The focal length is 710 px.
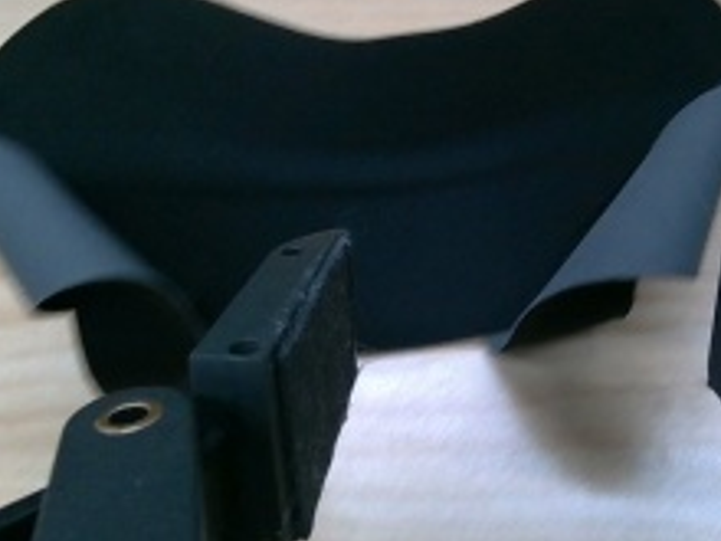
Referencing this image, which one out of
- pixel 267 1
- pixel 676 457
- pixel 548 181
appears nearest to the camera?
pixel 676 457

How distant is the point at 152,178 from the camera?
0.23 m

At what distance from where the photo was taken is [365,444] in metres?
0.17

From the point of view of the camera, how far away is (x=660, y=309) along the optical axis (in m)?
0.17

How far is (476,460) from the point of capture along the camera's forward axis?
0.535ft

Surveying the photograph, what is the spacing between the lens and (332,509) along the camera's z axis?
16.5cm

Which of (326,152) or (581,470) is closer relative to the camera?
(581,470)

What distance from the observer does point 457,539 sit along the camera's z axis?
0.506 feet

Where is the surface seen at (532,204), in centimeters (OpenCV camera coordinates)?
(5.0, -1.9, 20.1)

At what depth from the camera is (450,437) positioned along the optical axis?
16.8 cm

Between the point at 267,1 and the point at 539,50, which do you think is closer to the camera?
the point at 539,50

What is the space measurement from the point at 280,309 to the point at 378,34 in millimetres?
206

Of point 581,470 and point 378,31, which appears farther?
point 378,31

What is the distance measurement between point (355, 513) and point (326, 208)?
3.58 inches

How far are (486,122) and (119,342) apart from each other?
0.12 meters

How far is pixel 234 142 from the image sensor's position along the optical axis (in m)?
0.23

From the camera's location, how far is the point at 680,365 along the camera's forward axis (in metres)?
0.16

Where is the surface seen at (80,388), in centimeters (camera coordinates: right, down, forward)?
(-7.2, 3.1, 20.2)

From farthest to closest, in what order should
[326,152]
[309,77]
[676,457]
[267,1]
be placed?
1. [267,1]
2. [309,77]
3. [326,152]
4. [676,457]

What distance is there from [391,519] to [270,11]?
21.0 cm

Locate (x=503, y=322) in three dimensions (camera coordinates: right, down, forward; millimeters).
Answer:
(37, 14, 181)

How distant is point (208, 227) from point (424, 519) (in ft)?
0.36

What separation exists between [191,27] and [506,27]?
0.373ft
